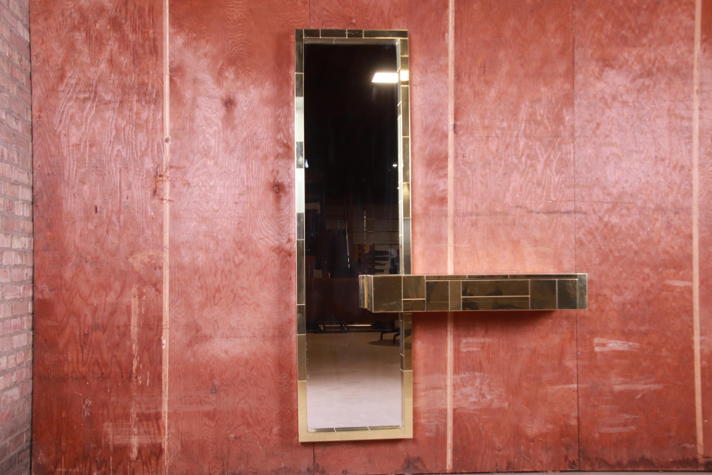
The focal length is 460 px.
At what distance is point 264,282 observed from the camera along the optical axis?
1.88m

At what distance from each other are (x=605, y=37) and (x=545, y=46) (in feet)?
0.85

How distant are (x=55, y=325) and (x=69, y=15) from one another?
1247 mm

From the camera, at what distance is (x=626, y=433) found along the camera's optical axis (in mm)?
1923

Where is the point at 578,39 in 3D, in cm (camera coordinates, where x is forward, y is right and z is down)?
(194, 93, -83)

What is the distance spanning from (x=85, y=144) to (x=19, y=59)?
1.28 ft

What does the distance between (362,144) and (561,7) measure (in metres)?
1.03

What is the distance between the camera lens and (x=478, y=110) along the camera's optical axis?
1.93 m

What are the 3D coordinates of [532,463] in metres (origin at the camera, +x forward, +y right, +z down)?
(1.91, 0.73, 0.94)

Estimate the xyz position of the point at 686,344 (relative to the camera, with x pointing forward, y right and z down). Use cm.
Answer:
(194, 139, 45)

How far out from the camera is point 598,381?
1.93 meters

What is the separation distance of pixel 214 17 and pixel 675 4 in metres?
1.94

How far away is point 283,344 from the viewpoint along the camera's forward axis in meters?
1.88

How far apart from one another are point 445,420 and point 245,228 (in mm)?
1140

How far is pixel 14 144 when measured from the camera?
69.4 inches

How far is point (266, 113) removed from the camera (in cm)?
189

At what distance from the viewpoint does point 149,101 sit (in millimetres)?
1878

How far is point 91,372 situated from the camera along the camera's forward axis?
6.08ft
